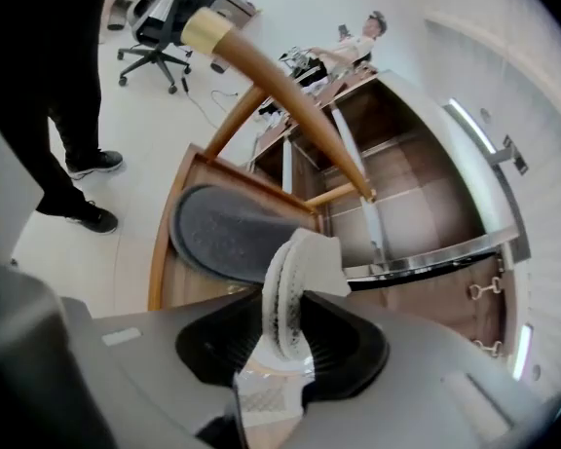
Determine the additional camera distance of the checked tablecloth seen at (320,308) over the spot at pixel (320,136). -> This photo doesn't show any checked tablecloth.
Locate a shelf and estimate the distance from the camera (m). -> (406,184), 0.593 metres
